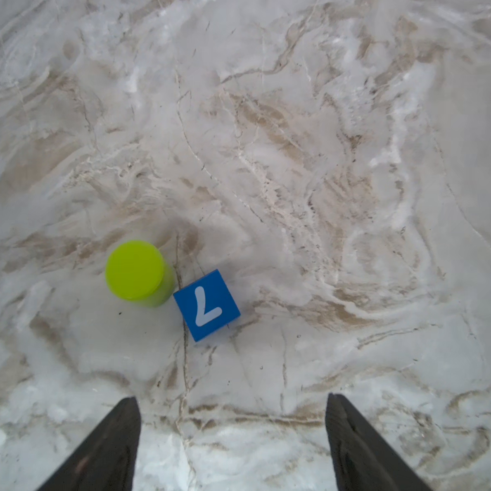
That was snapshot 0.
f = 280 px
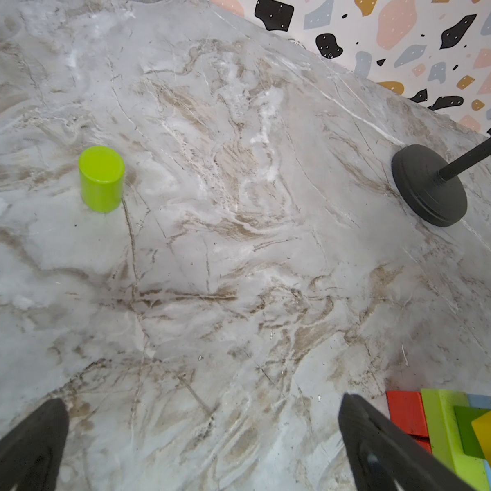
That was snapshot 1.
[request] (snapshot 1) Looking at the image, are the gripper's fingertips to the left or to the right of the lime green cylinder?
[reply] right
